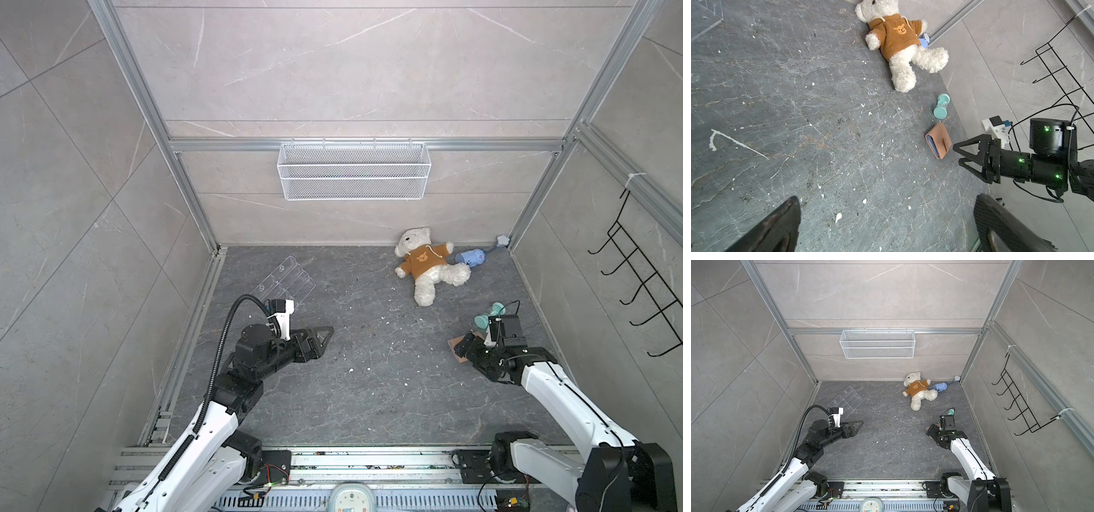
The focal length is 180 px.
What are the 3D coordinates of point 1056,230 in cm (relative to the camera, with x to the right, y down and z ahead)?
(54.9, 32.2, 64.7)

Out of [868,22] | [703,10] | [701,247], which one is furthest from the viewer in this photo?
[868,22]

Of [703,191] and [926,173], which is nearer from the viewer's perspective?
[703,191]

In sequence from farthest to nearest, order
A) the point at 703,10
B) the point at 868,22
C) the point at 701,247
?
the point at 868,22
the point at 703,10
the point at 701,247

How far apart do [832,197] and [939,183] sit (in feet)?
1.01

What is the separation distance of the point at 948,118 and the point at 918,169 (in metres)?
0.31

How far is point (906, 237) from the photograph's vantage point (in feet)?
1.17

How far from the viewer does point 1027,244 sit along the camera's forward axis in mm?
68

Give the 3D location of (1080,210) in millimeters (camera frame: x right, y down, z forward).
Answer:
(592, 244, 601)

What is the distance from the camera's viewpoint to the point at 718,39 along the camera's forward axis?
0.796 feet

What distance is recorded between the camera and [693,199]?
0.615 ft

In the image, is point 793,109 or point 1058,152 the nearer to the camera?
point 793,109

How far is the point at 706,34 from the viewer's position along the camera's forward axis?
23.4cm

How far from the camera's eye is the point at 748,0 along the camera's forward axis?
0.953 ft

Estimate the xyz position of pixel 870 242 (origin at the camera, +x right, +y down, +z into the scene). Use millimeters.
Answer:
(-35, 170, 302)

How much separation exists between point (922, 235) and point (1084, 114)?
2.019 ft

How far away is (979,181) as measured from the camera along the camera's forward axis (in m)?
0.67

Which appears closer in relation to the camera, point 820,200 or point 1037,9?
point 820,200

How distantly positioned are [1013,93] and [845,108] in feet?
2.16

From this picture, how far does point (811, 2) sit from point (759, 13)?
5.57 inches

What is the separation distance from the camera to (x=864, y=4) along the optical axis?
49.9 cm

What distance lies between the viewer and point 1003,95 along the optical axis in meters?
0.71

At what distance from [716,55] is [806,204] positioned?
9.09 inches
